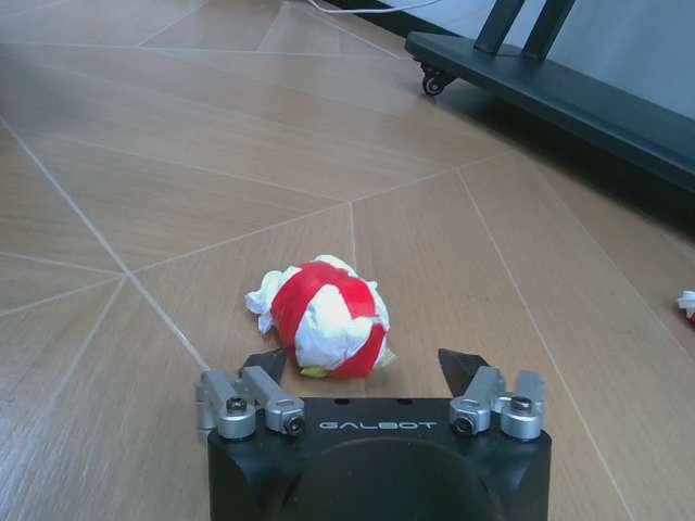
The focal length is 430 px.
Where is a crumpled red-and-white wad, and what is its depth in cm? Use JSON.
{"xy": [327, 317], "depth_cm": 21.1}
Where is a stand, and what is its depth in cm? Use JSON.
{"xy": [576, 96], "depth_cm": 65.9}
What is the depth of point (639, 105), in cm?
74.7
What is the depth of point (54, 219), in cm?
26.9
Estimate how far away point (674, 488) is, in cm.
23.5
